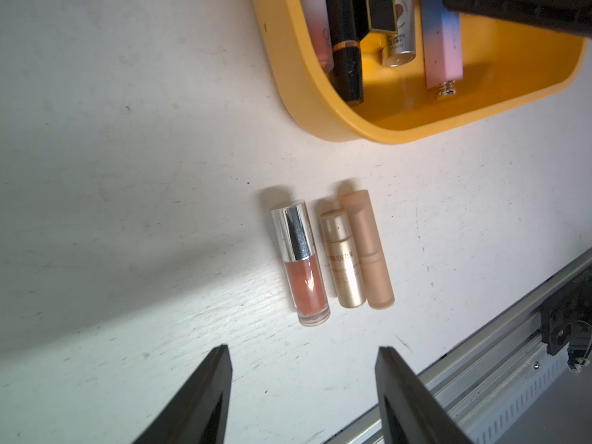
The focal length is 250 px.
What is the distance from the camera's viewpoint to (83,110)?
12.6cm

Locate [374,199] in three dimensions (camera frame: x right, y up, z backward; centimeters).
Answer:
(6.2, 1.7, -19.2)

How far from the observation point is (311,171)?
171mm

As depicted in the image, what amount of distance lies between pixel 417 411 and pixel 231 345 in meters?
0.127

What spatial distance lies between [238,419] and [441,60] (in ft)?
0.915

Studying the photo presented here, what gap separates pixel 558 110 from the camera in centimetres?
27.8

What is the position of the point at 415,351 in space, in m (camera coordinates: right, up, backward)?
(0.111, -0.112, -0.224)

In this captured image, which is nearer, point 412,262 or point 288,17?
point 288,17

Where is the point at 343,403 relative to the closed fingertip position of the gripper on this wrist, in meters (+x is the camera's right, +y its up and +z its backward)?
(0.032, -0.087, -0.104)

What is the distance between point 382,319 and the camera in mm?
206

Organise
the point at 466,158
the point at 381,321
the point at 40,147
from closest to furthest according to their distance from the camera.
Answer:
1. the point at 40,147
2. the point at 381,321
3. the point at 466,158

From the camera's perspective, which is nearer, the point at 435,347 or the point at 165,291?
the point at 165,291

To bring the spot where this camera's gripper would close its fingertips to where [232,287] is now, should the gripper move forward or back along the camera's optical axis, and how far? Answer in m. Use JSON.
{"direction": "forward", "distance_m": 0.064}

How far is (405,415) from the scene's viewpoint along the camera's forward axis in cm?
6.6

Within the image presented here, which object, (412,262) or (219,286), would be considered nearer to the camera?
(219,286)

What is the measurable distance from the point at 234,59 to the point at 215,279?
12.2 centimetres

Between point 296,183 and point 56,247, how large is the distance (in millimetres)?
127

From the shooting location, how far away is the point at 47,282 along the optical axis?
128mm

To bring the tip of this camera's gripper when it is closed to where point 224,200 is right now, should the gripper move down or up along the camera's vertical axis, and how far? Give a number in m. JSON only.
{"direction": "up", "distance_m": 0.061}

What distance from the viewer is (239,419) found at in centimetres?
16.9

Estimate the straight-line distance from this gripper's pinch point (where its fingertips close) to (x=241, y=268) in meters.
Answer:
0.079

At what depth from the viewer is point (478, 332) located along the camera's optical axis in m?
0.257

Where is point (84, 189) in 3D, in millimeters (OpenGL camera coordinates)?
(-103, 15, -129)

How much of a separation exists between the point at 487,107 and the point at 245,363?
206 mm

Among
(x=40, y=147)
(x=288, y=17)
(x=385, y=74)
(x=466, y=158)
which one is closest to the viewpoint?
(x=288, y=17)

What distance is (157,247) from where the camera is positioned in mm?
143

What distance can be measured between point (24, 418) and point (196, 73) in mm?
182
